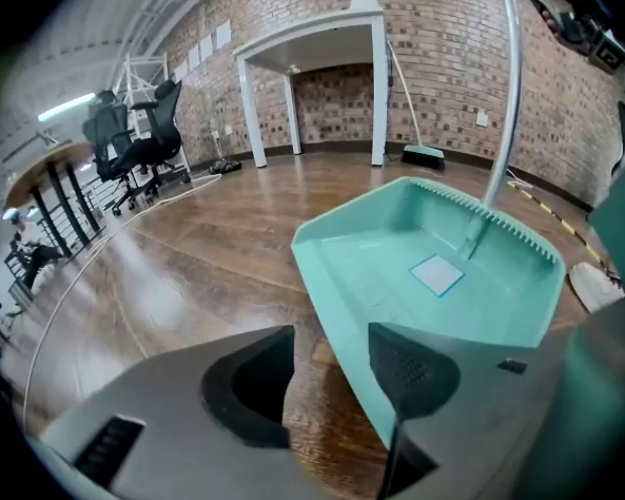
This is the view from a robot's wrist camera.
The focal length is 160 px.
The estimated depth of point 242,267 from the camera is 0.23 meters.
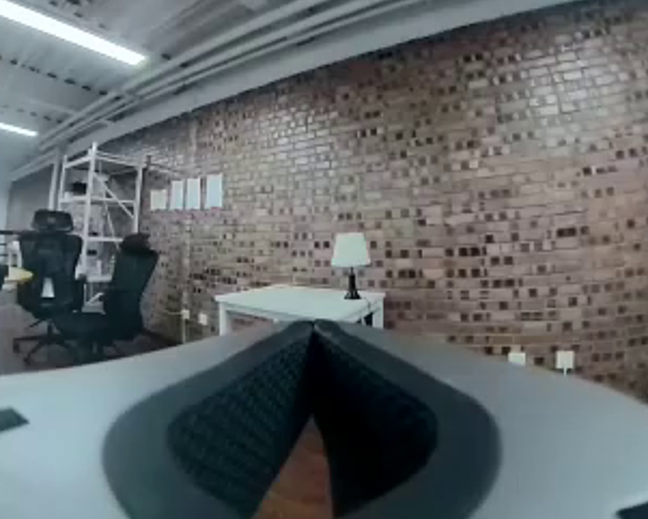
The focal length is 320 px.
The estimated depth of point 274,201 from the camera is 2.29 meters.
